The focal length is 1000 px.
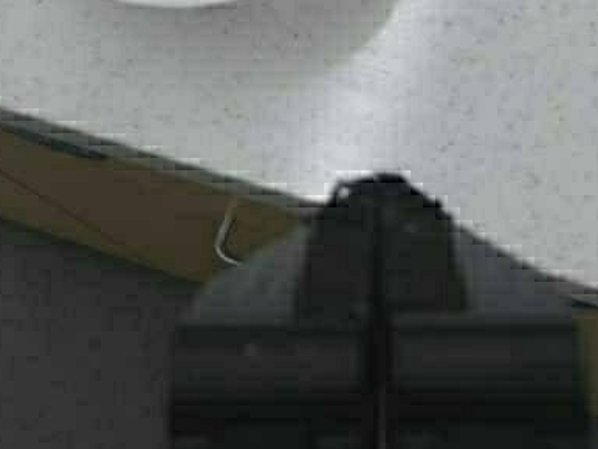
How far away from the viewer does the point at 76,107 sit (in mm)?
398

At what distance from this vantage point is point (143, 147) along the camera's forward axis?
39.1 centimetres

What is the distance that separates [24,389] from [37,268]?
0.515 ft

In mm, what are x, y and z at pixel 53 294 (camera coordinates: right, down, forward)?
(-321, 91, 1366)

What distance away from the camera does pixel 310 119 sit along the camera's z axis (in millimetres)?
377

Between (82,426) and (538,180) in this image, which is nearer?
(538,180)

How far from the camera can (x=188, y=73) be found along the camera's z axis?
39.0 centimetres

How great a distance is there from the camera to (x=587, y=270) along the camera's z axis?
0.346m

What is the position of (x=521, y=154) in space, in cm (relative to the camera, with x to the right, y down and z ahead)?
(8.1, -2.6, 35.8)

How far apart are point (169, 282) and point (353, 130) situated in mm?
988

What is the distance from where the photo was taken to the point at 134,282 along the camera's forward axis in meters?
1.344

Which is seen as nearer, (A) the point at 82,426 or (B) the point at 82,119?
(B) the point at 82,119

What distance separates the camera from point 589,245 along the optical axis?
0.347 meters

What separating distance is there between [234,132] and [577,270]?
5.42 inches

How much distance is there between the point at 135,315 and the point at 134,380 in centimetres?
8.3

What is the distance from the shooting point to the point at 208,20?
1.289ft

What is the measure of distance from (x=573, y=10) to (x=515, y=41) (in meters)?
0.026

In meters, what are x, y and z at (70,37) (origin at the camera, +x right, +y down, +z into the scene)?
(-0.090, -0.074, 0.403)

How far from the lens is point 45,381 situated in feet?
4.406

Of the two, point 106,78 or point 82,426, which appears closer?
point 106,78
